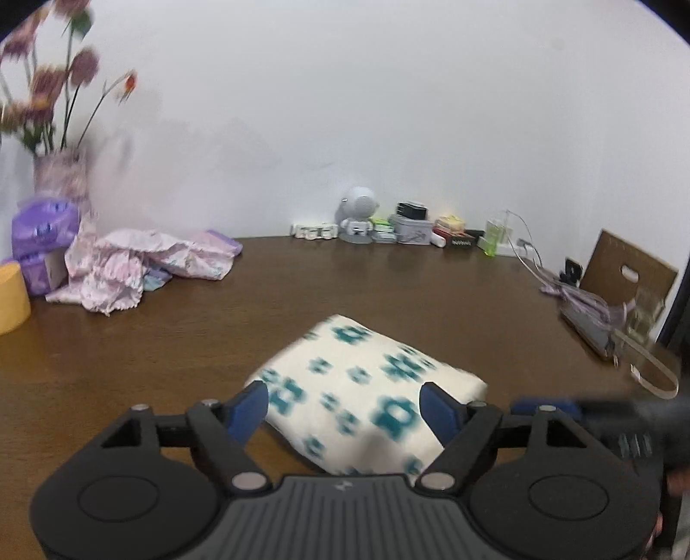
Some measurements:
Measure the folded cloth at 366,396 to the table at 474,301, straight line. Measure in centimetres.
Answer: Just about 40.7 cm.
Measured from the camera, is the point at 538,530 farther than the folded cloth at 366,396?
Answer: no
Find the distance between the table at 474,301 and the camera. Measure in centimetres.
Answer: Its depth is about 54.7 cm.
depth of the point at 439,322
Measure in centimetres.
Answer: Around 46.6 cm.
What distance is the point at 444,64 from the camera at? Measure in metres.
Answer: I'd estimate 0.653 m.
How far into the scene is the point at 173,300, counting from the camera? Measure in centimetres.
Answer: About 42.0 cm.
